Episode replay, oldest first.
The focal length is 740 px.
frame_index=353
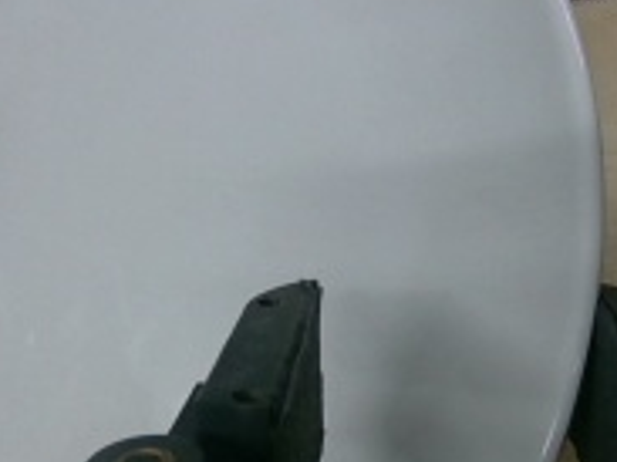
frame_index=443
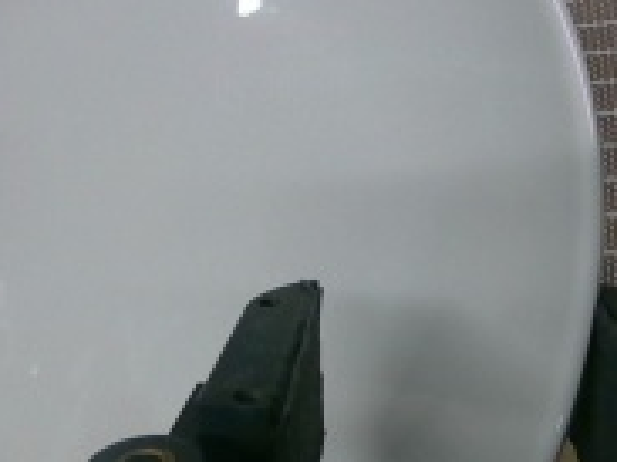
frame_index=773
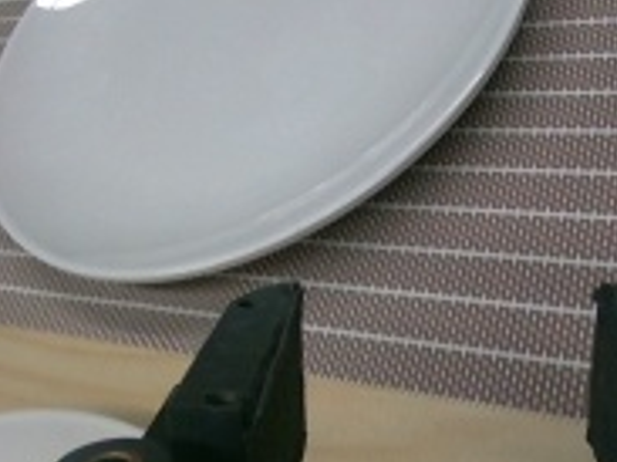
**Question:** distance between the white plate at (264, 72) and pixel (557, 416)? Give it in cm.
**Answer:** 15.1 cm

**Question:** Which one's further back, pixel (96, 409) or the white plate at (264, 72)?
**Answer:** the white plate at (264, 72)

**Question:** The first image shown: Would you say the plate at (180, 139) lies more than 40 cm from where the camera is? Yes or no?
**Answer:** no

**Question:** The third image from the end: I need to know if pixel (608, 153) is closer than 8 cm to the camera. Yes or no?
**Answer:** no

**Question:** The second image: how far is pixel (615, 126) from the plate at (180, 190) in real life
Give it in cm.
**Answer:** 14.3 cm

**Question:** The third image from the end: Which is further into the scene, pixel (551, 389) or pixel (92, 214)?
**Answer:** pixel (92, 214)

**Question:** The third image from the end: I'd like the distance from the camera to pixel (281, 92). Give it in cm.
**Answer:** 13.0 cm

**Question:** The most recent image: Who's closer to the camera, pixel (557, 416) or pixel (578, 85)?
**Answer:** pixel (557, 416)

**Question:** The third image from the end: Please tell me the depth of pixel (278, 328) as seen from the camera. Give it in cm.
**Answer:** 8.4 cm

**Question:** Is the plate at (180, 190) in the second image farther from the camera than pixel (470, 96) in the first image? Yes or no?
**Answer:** yes

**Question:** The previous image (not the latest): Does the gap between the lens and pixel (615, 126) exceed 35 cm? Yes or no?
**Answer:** no

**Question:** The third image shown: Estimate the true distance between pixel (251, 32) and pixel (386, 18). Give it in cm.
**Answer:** 5.2 cm

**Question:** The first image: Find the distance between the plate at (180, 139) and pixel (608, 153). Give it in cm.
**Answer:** 9.6 cm

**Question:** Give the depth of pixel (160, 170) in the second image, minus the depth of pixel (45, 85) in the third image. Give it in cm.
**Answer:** -11.7 cm

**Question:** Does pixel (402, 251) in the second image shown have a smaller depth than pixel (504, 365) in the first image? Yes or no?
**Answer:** no

